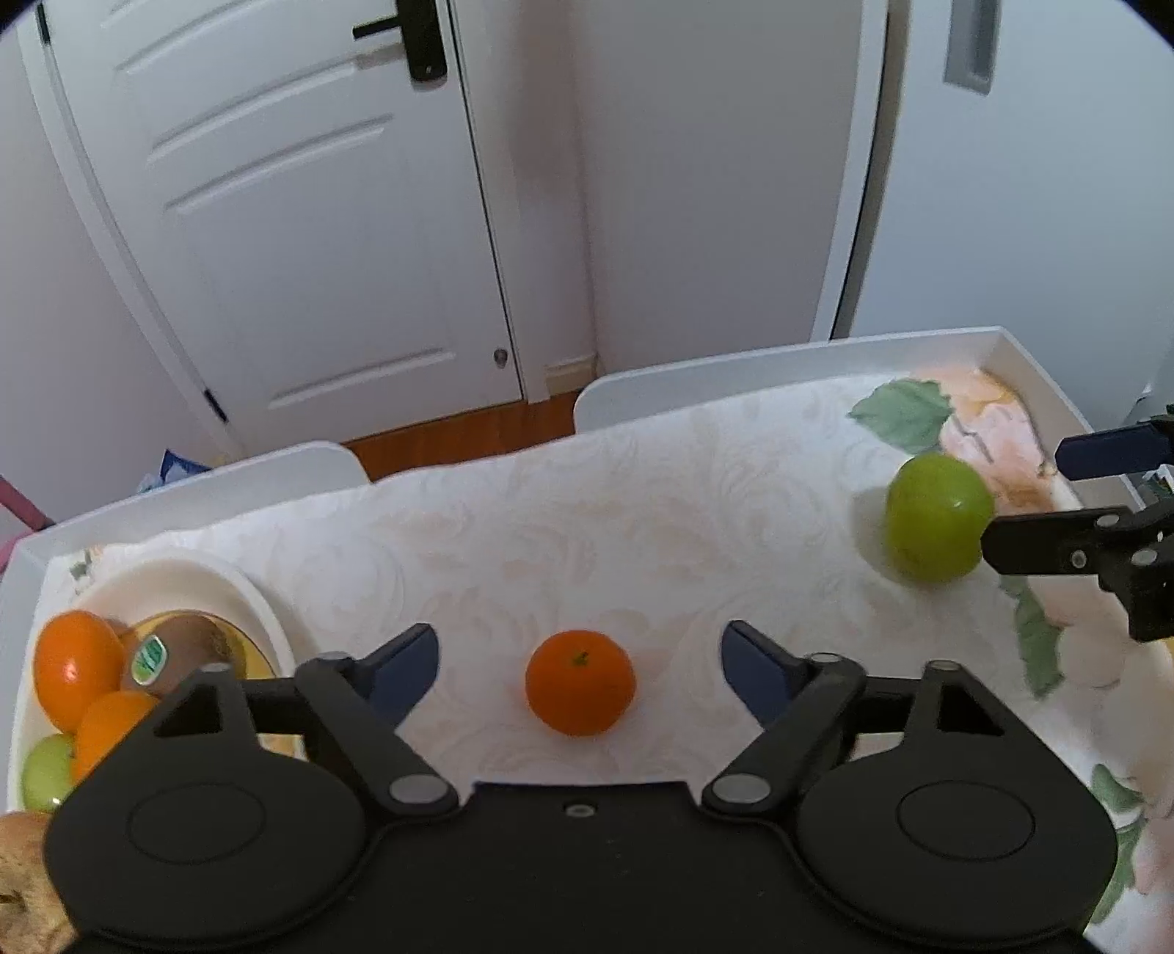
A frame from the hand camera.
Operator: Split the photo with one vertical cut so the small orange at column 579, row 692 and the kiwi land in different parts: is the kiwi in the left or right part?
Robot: left
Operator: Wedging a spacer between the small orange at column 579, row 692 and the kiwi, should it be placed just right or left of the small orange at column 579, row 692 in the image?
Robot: left
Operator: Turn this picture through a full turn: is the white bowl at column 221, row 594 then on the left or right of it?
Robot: left
